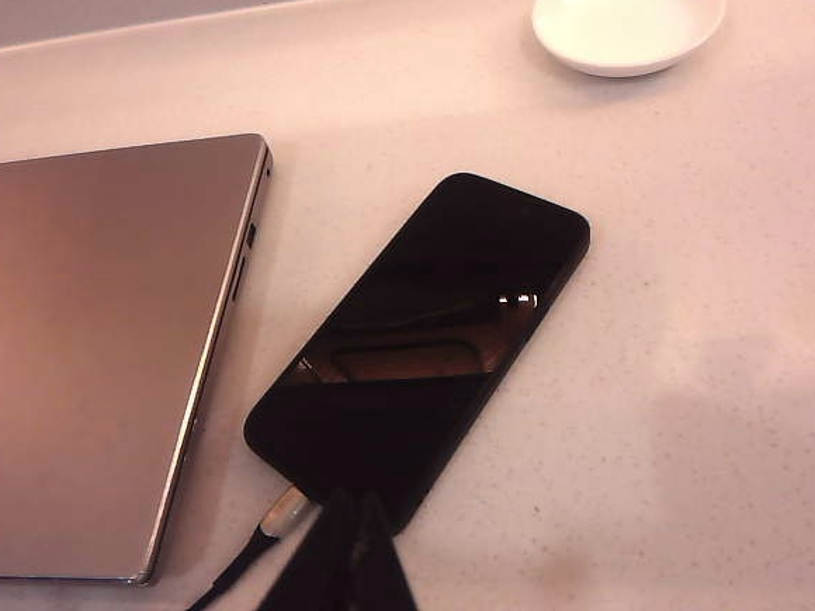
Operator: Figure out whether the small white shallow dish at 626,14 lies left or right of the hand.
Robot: Right.
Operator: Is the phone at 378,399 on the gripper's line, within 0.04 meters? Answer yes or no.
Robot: No.
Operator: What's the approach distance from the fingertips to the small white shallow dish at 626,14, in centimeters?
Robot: ~33.6 centimeters.
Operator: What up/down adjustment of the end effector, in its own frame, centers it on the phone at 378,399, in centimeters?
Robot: Down by 9.5 centimeters.
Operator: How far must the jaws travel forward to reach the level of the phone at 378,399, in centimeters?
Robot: ~12.9 centimeters.
